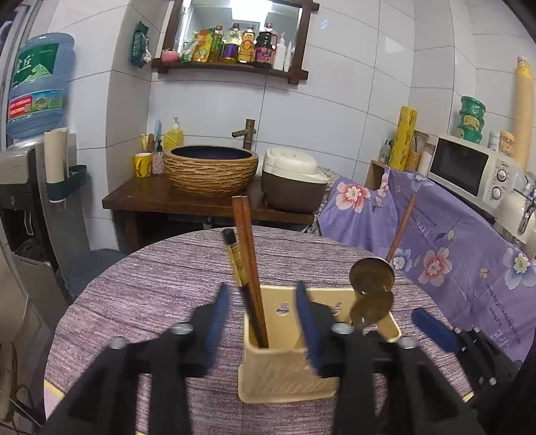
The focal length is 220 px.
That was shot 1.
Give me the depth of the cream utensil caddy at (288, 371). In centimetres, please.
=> 15.6
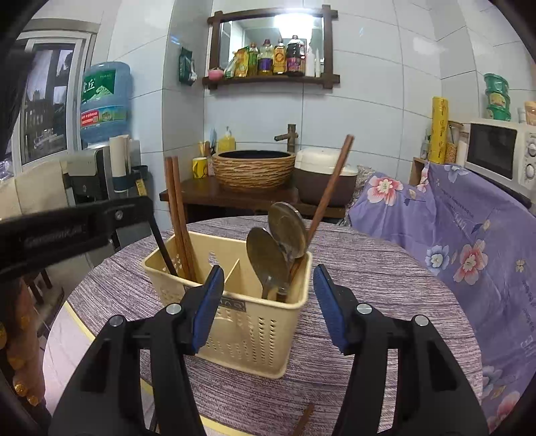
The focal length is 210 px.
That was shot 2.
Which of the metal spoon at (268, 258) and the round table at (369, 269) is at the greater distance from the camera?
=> round table
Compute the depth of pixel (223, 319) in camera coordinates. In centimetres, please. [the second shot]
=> 15.0
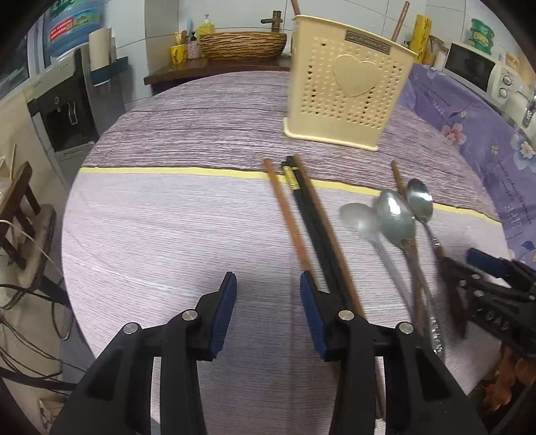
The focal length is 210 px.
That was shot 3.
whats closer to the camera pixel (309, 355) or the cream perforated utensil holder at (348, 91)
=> pixel (309, 355)
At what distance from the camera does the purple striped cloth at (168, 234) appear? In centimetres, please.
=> 14.4
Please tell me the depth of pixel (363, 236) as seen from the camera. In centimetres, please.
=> 15.5
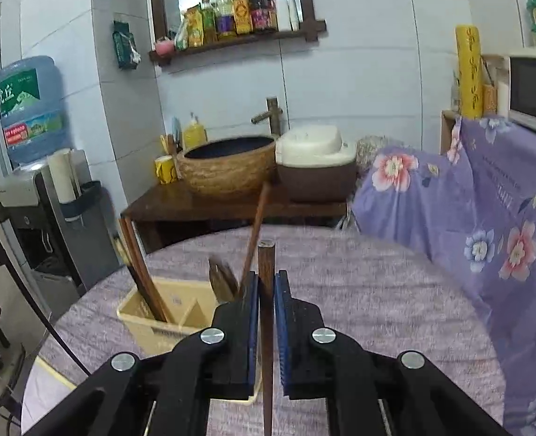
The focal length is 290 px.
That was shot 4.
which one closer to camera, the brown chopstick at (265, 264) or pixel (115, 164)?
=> brown chopstick at (265, 264)
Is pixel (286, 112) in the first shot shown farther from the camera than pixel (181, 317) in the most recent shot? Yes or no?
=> Yes
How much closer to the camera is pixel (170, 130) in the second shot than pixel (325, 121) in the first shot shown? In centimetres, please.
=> 23.8
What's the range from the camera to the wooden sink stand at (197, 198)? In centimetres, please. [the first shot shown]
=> 75.1
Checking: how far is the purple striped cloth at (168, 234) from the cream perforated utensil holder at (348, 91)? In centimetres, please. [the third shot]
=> 23.0
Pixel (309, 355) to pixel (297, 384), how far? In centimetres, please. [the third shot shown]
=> 1.9
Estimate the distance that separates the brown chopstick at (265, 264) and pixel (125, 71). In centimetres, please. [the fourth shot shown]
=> 116.4
